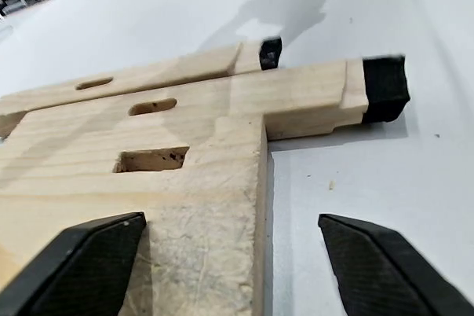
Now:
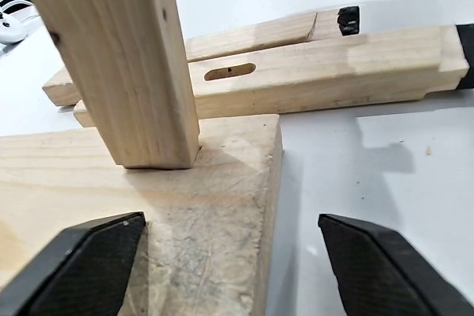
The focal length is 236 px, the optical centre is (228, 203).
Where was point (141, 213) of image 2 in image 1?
on the gripper
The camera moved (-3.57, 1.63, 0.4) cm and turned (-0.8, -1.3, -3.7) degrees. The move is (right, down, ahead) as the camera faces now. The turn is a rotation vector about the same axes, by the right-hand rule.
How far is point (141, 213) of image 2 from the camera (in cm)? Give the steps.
Match in image 1: it moves with the camera, so can't triangulate
Estimated depth ≈ 9.5 cm
